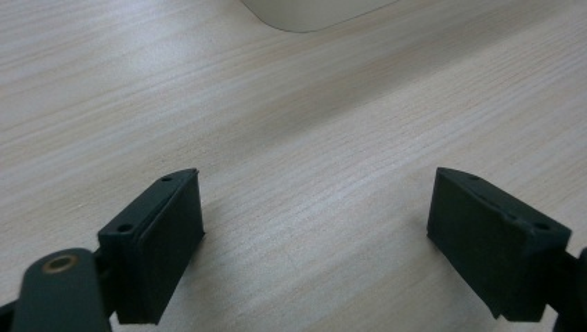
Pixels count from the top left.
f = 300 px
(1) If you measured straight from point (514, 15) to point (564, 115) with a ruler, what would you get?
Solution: Taking depth into account, point (514, 15) and point (564, 115) are 6.8 cm apart.
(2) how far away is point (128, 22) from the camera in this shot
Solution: Point (128, 22) lies at roughly 15.8 cm from the camera.
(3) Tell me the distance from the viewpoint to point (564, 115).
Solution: Measured from the camera, point (564, 115) is 13.4 cm away.
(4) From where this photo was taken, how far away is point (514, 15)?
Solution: The distance between the lens and point (514, 15) is 16.5 cm.
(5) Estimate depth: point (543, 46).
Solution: From the viewpoint of this photo, point (543, 46) is 15.4 cm away.
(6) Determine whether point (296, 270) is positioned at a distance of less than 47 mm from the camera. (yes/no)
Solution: No
